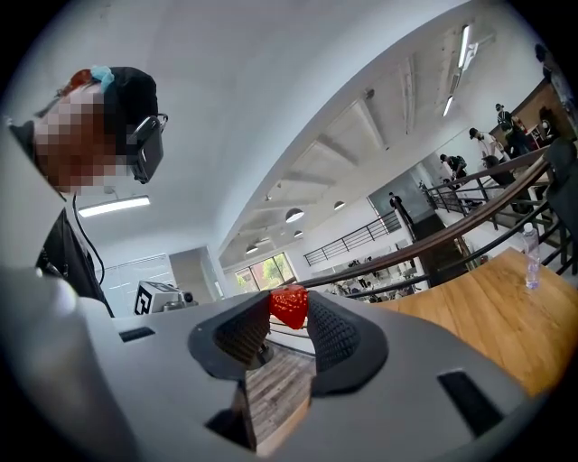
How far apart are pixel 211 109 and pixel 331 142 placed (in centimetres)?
292.4

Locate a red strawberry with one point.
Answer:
[290, 307]

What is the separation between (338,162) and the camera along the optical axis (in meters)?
4.08

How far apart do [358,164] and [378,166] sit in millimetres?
786

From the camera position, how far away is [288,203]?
4669 mm

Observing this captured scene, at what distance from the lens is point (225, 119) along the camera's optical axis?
59.95 inches

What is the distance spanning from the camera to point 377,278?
17.492 ft

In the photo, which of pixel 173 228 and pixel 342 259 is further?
pixel 342 259

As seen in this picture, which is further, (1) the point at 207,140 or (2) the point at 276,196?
(2) the point at 276,196

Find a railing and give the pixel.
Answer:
[469,226]

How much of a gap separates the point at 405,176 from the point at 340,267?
4.57m

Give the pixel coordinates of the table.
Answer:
[479, 316]

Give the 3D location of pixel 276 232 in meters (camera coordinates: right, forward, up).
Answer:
(-0.532, 5.722, -0.227)

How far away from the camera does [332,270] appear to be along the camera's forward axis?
615.9cm

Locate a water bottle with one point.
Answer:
(530, 263)

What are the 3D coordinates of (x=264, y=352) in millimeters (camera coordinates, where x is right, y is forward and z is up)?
(-373, 1583, -1858)

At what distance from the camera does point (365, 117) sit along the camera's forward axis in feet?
8.22

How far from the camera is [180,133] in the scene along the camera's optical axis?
54.57 inches

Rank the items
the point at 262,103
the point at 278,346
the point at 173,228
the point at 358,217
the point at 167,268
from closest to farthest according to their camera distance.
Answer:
the point at 262,103
the point at 278,346
the point at 167,268
the point at 173,228
the point at 358,217

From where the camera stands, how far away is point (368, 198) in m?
4.78

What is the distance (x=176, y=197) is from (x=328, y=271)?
642.1cm
